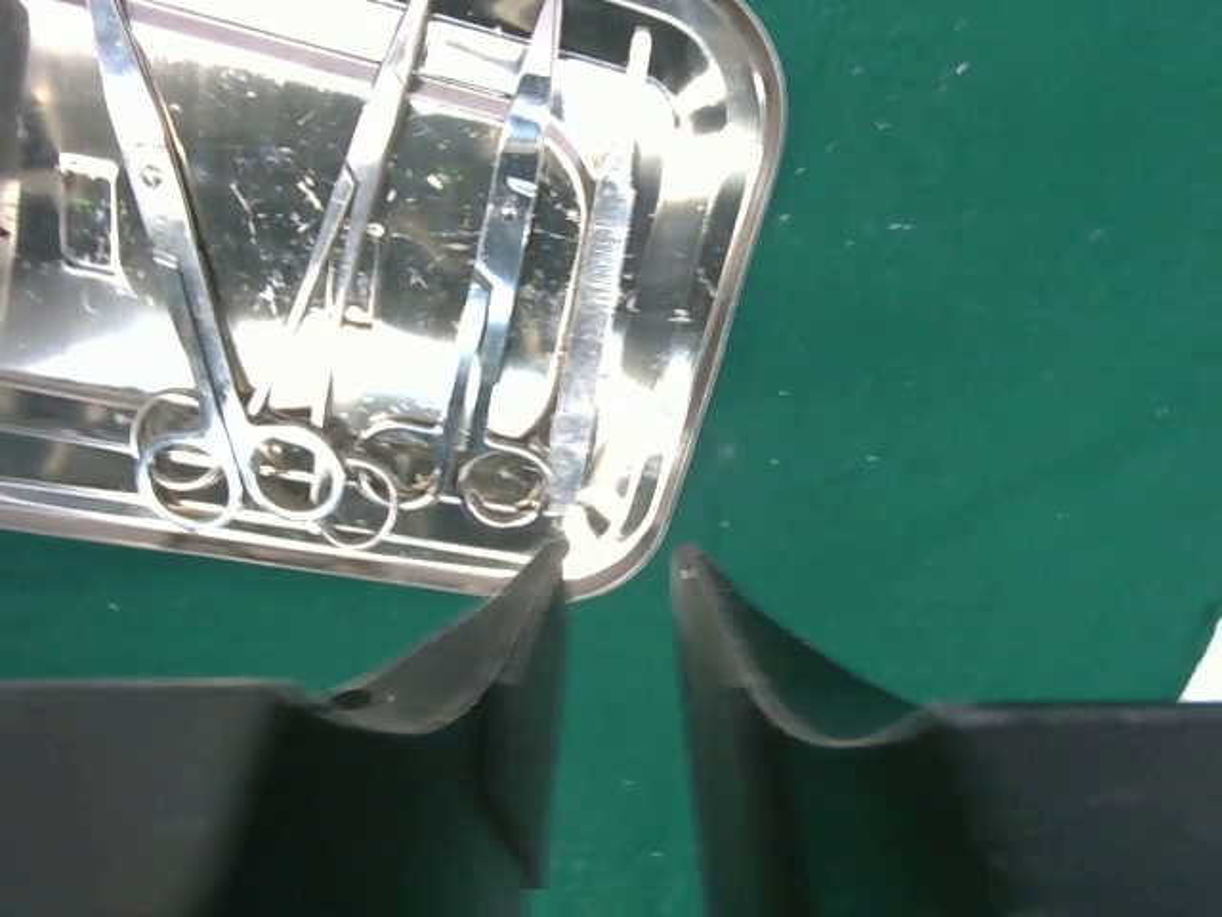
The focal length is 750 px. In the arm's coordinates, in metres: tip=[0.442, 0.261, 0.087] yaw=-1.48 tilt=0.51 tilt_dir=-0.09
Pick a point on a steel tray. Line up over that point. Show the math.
Steel tray: pixel (260, 81)
Where the gripper would land: (597, 444)
Error right in the picture ~ -0.075 m
Error up in the picture ~ 0.092 m
Picture right, in the arm's axes = (cos(yaw), sin(yaw)) = (cos(-1.48), sin(-1.48)) = (0.091, -0.996)
Picture up, in the arm's axes = (-sin(yaw), cos(yaw)) = (0.996, 0.091)
Move = error right * picture right + error up * picture up = -0.075 * (0.091, -0.996) + 0.092 * (0.996, 0.091) = (0.085, 0.083) m
Goal = tip + move = (0.442, 0.261) + (0.085, 0.083) = (0.527, 0.344) m
Length of the move = sqrt(0.085**2 + 0.083**2) = 0.119 m
Lined up to begin with (within 0.02 m)? 0.119 >= 0.02, so no
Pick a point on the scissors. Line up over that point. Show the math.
Scissors: pixel (482, 342)
Where the gripper would land: (597, 444)
Error right in the picture ~ -0.030 m
Error up in the picture ~ 0.031 m
Picture right, in the arm's axes = (cos(yaw), sin(yaw)) = (cos(-1.48), sin(-1.48)) = (0.091, -0.996)
Picture up, in the arm's axes = (-sin(yaw), cos(yaw)) = (0.996, 0.091)
Move = error right * picture right + error up * picture up = -0.030 * (0.091, -0.996) + 0.031 * (0.996, 0.091) = (0.028, 0.033) m
Goal = tip + move = (0.442, 0.261) + (0.028, 0.033) = (0.470, 0.294) m
Length of the move = sqrt(0.028**2 + 0.033**2) = 0.043 m
Lined up to begin with (within 0.02 m)? 0.043 >= 0.02, so no
